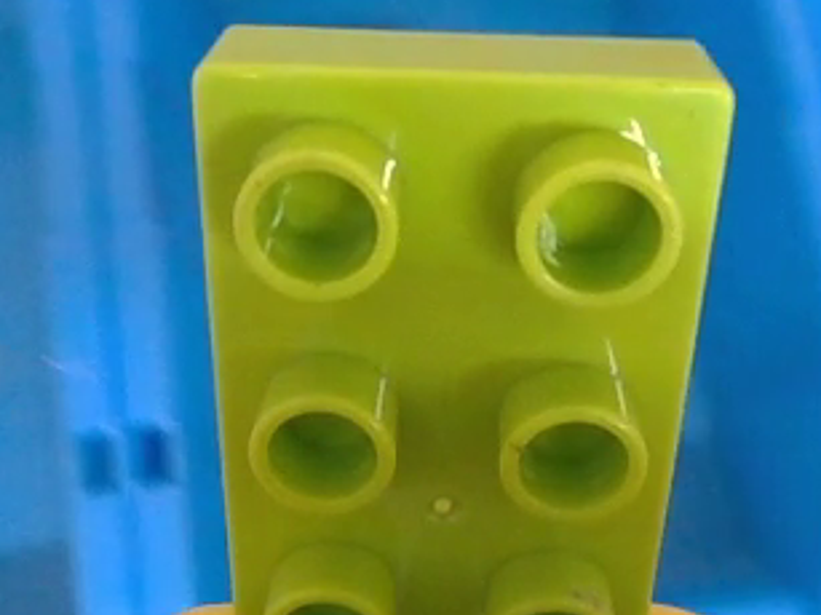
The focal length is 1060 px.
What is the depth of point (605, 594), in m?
0.08
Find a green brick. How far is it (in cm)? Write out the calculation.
Position in the image: (458, 225)
Endpoints: (220, 423), (677, 438)
Size in the image = √((677 − 220)² + (438 − 423)²) = 457 px
Physical size ≈ 3.3 cm
Depth = focal length × physical size ÷ size in the image = 1060 × 3.3 ÷ 457 = 7.7 cm
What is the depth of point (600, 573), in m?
0.08
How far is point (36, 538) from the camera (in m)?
0.31
